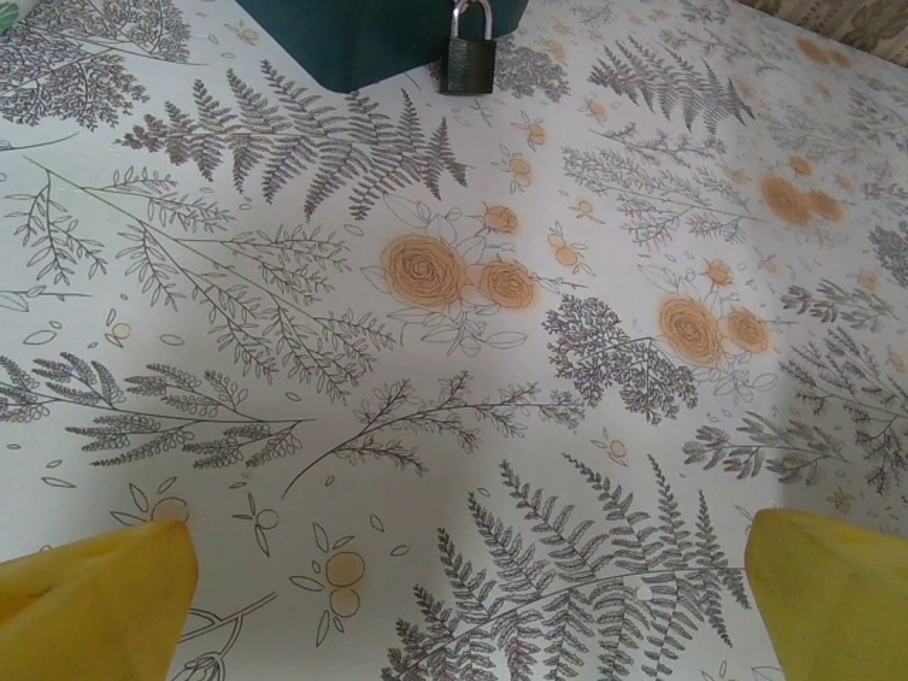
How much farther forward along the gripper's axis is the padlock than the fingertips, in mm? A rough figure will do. 271
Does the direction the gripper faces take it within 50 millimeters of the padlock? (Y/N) N.
